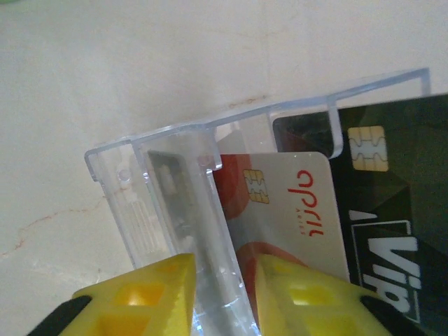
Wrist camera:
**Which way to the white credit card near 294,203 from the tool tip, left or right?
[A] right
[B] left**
A

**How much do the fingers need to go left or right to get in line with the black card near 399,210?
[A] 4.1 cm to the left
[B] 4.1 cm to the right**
B

